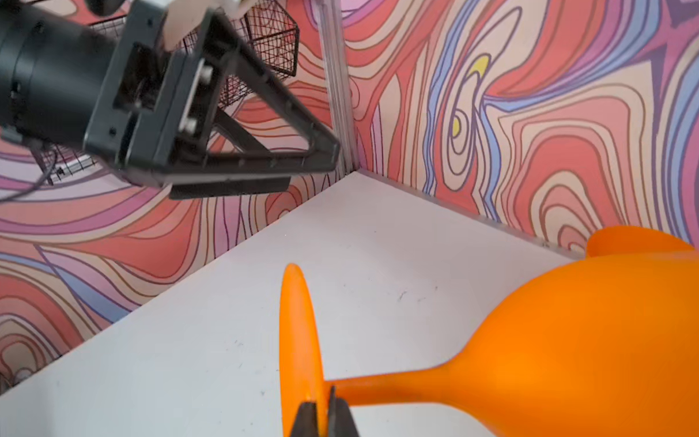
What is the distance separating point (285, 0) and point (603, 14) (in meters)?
0.487

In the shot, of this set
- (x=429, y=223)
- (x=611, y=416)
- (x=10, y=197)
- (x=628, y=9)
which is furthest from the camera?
(x=429, y=223)

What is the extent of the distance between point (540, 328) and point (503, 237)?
54.5cm

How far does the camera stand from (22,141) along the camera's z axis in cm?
16.3

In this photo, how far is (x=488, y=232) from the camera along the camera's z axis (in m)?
0.655

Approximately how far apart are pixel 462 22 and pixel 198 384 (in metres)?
0.609

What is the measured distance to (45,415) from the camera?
1.560 ft

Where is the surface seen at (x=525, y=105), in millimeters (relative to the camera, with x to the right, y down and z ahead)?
(253, -157, 584)

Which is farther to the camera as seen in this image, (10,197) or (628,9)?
(10,197)

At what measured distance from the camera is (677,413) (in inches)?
4.53

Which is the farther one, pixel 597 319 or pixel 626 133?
pixel 626 133

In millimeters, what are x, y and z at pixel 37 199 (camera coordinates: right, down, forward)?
(-453, -27, 522)

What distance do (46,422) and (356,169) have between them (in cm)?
69.3

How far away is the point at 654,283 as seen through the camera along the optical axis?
0.134 metres

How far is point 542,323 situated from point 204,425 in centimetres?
43.6

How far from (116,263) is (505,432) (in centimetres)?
67.0

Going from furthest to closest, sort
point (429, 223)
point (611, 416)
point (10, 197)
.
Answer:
1. point (429, 223)
2. point (10, 197)
3. point (611, 416)

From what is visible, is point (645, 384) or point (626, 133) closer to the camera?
point (645, 384)

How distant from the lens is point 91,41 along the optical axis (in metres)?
0.163

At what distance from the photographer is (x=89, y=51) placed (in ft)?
0.526

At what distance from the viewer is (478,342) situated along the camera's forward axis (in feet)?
0.446

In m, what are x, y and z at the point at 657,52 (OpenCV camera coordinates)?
(0.340, -0.174, 0.455)

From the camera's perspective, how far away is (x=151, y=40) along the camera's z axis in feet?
0.479
